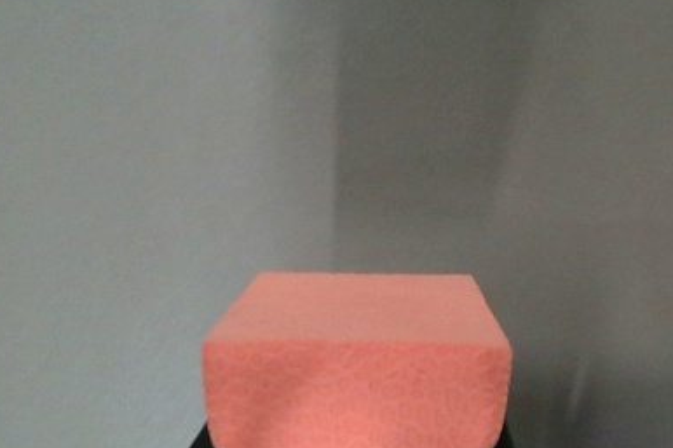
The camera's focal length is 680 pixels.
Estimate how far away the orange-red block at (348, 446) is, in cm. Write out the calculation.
Actual size ≈ 5.4 cm
Endpoints: (217, 446), (492, 446)
Size in pixels = 492 - 217 = 275 px
Distance = focal length · actual size / size in pixels = 680 · 5.4 / 275 = 13.4 cm
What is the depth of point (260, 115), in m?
0.259
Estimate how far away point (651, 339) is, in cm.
28.8
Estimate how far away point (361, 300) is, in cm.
15.6
